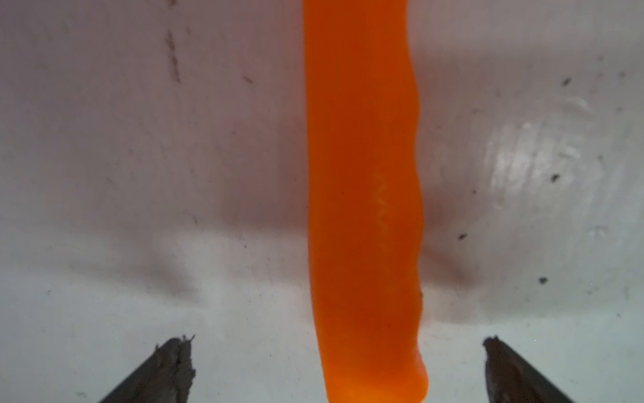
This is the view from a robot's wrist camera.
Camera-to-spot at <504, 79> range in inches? approximately 2.5 inches
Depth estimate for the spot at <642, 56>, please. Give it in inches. approximately 2.3 inches
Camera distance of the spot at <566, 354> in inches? approximately 4.3 inches
